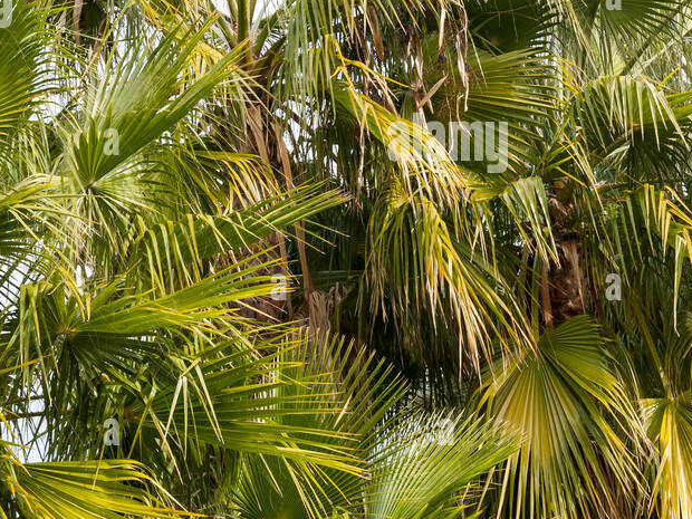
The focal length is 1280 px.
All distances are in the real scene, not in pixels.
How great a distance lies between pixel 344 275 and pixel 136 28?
5.51ft

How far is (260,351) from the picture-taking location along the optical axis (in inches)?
211

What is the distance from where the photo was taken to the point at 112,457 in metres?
4.75

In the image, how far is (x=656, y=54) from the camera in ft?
24.0

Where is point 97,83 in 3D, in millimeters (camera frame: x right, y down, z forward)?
(-978, -699, 5105)

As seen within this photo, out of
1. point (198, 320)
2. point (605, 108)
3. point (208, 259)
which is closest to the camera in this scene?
point (198, 320)

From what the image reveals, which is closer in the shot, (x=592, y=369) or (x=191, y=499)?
(x=191, y=499)

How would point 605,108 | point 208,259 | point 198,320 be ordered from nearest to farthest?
point 198,320 → point 208,259 → point 605,108

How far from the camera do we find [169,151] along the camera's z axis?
5.27m

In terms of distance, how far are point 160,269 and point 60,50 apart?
0.99 m

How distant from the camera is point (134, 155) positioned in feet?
16.1

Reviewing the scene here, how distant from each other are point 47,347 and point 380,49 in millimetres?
2985

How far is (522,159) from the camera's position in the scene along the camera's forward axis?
22.3 ft

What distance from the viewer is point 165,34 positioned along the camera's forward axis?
5.30 metres

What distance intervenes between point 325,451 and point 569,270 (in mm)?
2160

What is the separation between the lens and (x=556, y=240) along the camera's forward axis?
21.8ft

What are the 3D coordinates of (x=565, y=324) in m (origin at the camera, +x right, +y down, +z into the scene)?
(1.12, 0.33, 6.48)

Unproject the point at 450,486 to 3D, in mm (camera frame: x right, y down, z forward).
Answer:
(417, 900, 5105)

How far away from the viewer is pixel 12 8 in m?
4.56

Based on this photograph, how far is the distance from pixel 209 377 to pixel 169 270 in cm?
52

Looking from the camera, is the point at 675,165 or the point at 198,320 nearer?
the point at 198,320

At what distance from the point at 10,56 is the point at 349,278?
2.76 metres
